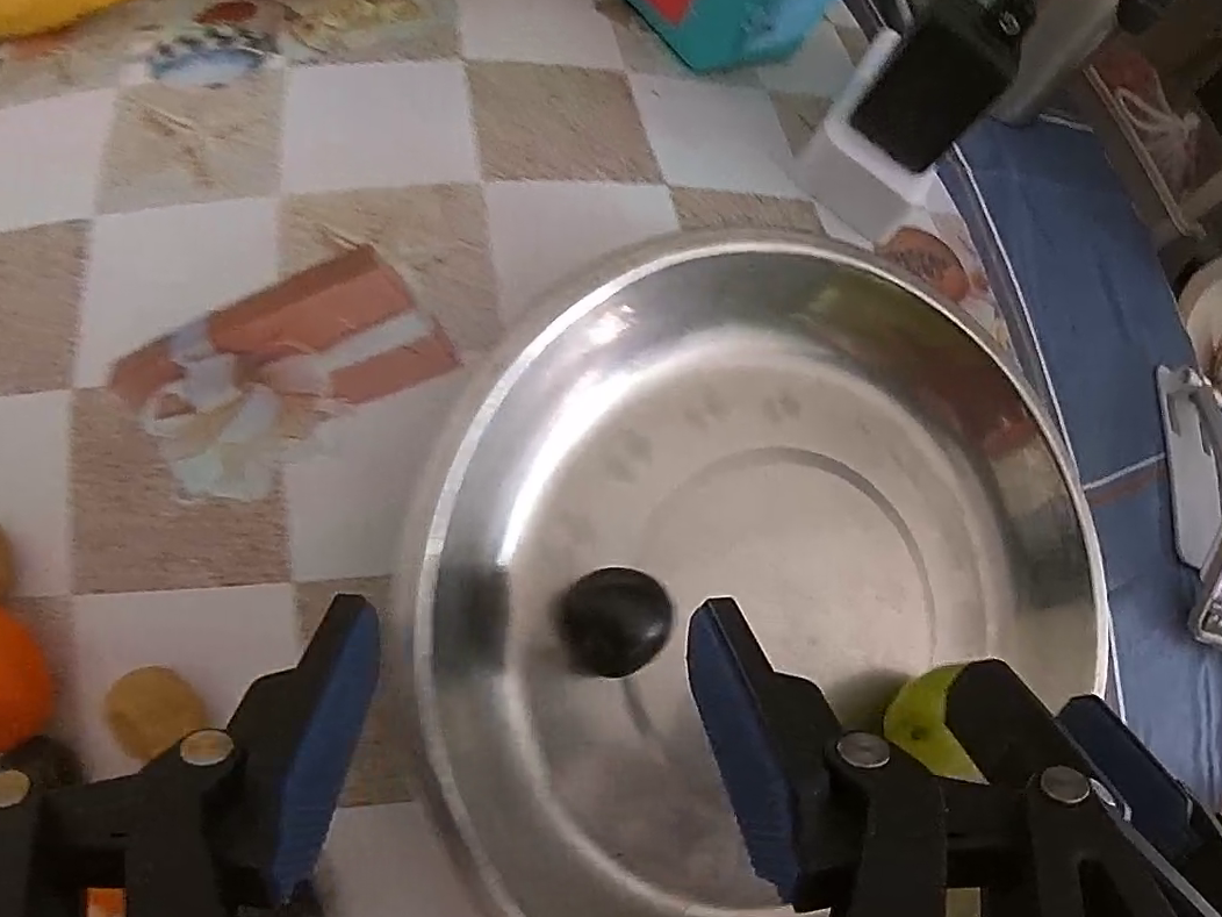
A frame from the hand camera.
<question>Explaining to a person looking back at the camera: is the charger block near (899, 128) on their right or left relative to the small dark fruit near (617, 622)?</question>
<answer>left</answer>
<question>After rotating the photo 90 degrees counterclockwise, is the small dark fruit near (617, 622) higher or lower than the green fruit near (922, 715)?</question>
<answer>lower</answer>
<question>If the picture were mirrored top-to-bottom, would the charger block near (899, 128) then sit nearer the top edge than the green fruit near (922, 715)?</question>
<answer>no</answer>
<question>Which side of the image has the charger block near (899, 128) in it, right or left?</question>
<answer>right</answer>
